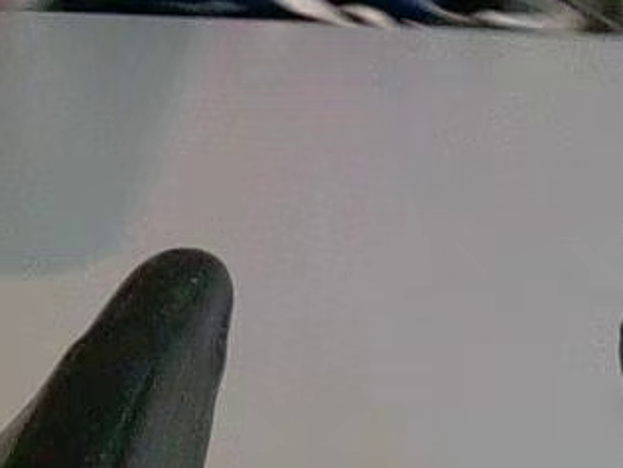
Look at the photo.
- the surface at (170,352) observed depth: 3 inches.
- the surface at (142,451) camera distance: 3 inches.
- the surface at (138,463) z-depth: 3 inches.
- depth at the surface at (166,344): 3 inches.
